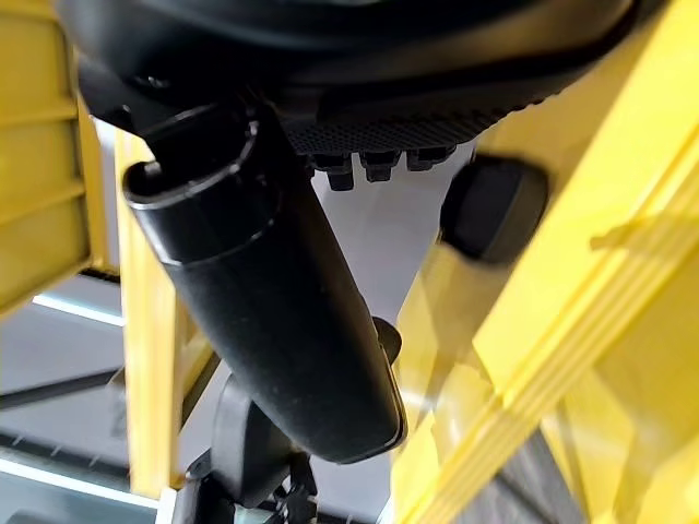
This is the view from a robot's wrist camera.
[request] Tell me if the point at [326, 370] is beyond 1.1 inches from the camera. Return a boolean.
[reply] True
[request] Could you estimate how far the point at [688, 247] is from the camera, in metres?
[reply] 0.228 metres
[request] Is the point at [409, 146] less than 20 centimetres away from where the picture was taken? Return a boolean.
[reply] True
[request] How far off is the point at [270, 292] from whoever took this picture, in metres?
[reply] 0.057 metres
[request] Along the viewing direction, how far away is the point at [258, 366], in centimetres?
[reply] 6.5 centimetres
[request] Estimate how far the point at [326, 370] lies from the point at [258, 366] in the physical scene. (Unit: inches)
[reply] 0.5 inches
